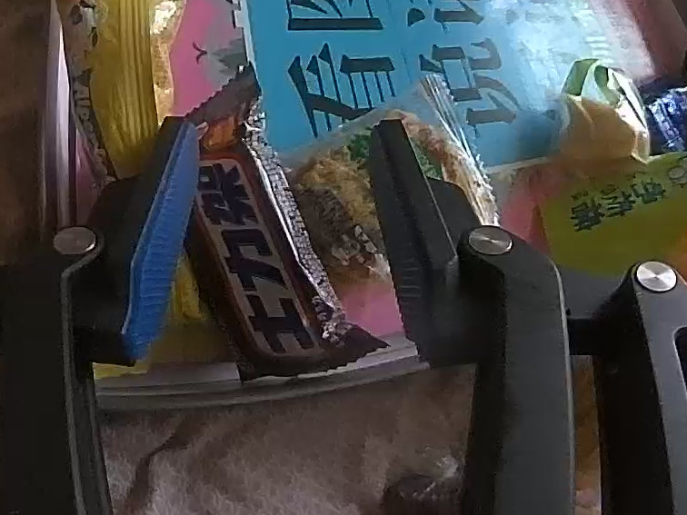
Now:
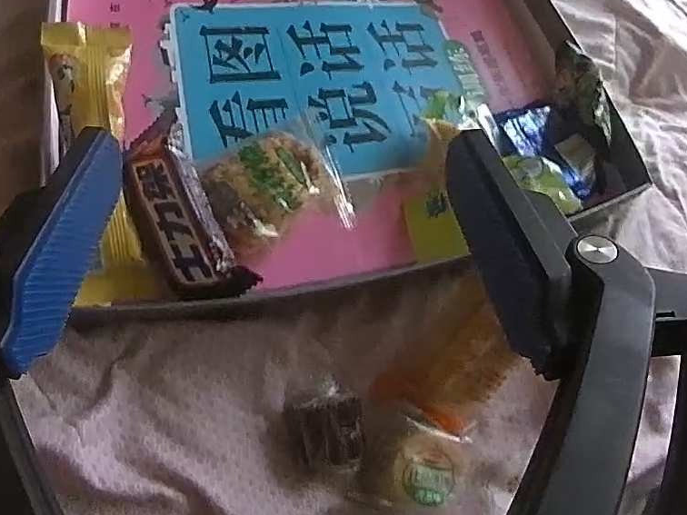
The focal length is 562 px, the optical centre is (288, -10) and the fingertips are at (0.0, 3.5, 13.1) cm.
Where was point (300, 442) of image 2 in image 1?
out of view
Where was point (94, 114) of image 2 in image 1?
[129, 81]
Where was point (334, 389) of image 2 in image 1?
[453, 466]
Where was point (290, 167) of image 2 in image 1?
[422, 167]
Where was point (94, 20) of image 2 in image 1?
out of view
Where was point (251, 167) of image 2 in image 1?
[366, 167]
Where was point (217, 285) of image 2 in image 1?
[320, 357]
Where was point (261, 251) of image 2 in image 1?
[378, 293]
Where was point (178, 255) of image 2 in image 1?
[260, 312]
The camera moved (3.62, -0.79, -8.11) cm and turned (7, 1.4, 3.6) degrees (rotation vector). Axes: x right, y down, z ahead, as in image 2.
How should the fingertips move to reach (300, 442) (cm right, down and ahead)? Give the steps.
Same point in image 1: out of view, so can't triangulate
Estimated depth ≈ 16.3 cm
Right of the camera ≈ 0.5 cm
Down from the camera ≈ 17.3 cm
Offset = (right, down, depth) − fingertips = (0.5, 17.3, 16.3) − (0.0, 3.5, 13.1) = (0.5, 13.8, 3.2) cm
Would the fingertips close on that exact spot? no
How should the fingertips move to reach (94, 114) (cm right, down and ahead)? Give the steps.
Same point in image 1: (129, 81)
Lens distortion: too large to triangulate
Estimated depth ≈ 20.2 cm
Right of the camera ≈ -7.4 cm
Down from the camera ≈ 4.8 cm
Offset = (right, down, depth) − fingertips = (-7.4, 4.8, 20.2) − (0.0, 3.5, 13.1) = (-7.4, 1.3, 7.1) cm
Would the fingertips close on that exact spot? no
